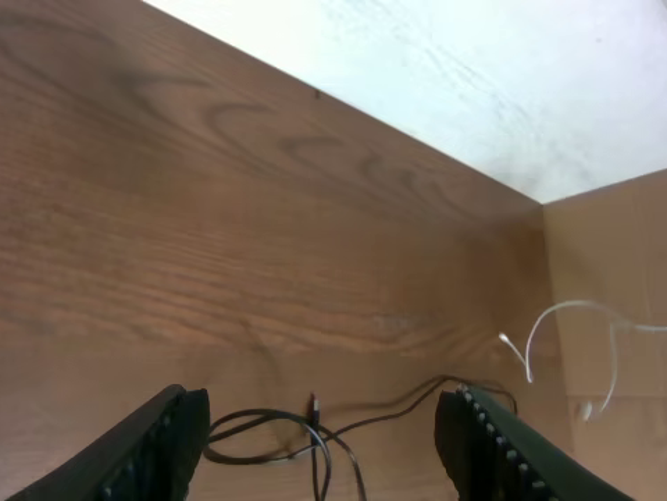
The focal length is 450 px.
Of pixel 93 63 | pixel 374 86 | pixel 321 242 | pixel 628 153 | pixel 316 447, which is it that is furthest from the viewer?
pixel 628 153

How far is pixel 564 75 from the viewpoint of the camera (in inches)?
23.80

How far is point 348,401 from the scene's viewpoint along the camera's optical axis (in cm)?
53.8

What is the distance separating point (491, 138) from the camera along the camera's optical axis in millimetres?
753

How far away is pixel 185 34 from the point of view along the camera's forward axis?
499 mm

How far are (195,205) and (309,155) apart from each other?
181 mm

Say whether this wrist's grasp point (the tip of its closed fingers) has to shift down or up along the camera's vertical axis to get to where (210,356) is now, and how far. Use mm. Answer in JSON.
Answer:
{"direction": "down", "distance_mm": 70}

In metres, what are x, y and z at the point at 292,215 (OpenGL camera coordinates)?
(-0.050, 0.043, -0.545)

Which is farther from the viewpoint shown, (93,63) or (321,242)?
(321,242)

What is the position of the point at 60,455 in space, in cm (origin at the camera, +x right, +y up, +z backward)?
(-21.1, -15.8, -34.1)

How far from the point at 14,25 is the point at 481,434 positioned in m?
0.486

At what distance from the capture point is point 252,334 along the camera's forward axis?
0.474 metres

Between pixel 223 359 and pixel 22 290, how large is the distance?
0.603ft

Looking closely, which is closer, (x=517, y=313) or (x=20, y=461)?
(x=20, y=461)

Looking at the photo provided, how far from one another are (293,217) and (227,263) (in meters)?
0.111

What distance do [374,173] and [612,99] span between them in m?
0.360

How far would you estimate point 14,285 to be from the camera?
345mm

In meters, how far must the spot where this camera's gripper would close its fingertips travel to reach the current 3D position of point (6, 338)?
0.344

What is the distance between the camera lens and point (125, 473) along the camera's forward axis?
0.220 ft

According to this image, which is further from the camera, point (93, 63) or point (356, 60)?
point (356, 60)

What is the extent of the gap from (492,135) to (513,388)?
432 mm

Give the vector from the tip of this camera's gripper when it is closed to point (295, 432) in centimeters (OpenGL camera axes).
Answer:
(-3.8, -16.0, -38.6)

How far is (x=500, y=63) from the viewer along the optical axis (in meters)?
0.577

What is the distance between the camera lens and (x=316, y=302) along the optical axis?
0.538 m

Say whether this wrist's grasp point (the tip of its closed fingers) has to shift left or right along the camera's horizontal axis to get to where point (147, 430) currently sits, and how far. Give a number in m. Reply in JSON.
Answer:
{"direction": "left", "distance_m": 0.028}

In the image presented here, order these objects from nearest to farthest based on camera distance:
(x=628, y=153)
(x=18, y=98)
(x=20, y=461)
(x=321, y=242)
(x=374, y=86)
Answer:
1. (x=20, y=461)
2. (x=18, y=98)
3. (x=321, y=242)
4. (x=374, y=86)
5. (x=628, y=153)

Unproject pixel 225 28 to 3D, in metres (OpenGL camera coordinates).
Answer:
(-0.124, 0.254, -0.513)
